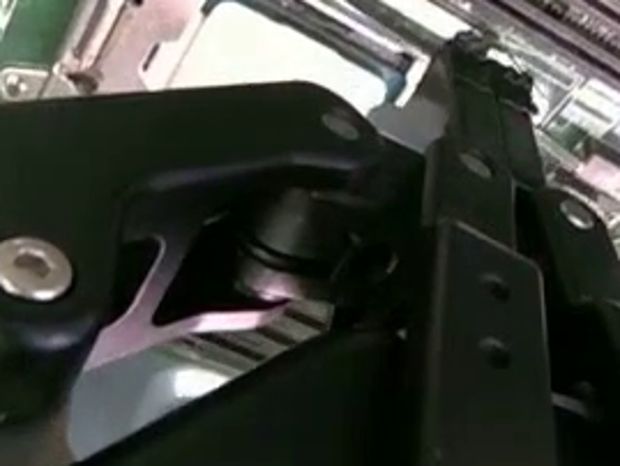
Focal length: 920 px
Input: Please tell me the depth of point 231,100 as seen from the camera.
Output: Looks like 107 mm.
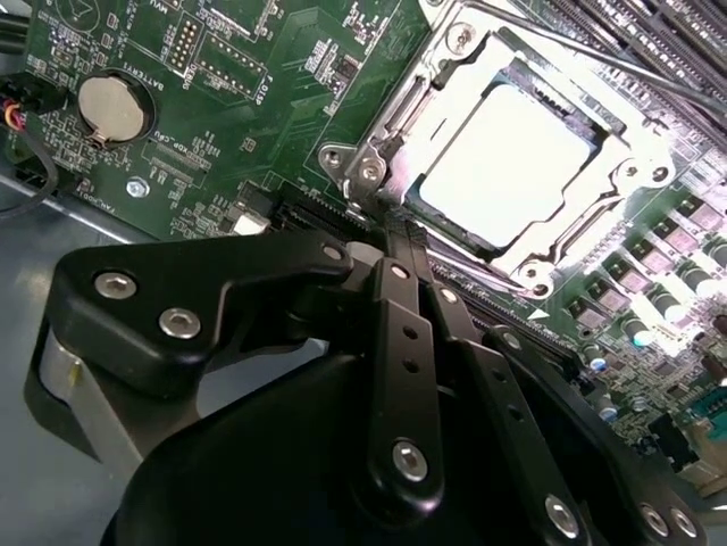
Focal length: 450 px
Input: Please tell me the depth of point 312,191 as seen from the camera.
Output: Looks like 156 mm.
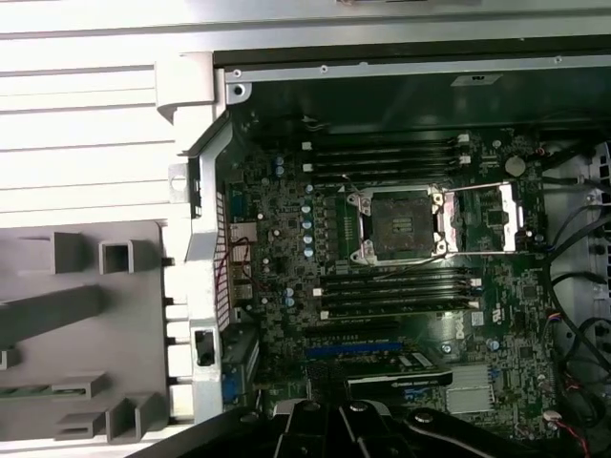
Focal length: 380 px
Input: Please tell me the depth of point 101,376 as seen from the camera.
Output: Looks like 365 mm.
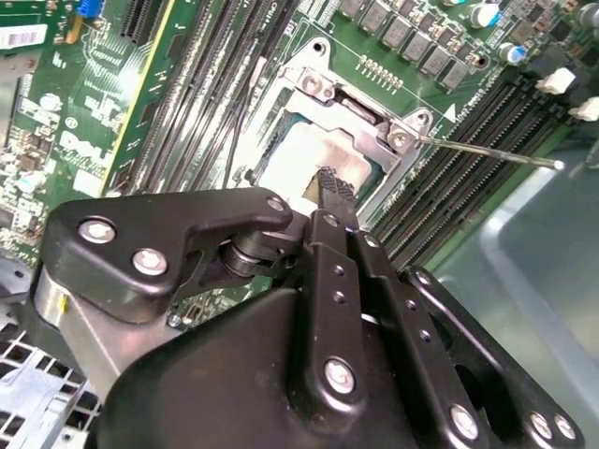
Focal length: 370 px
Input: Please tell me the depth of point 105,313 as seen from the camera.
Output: Looks like 68 mm.
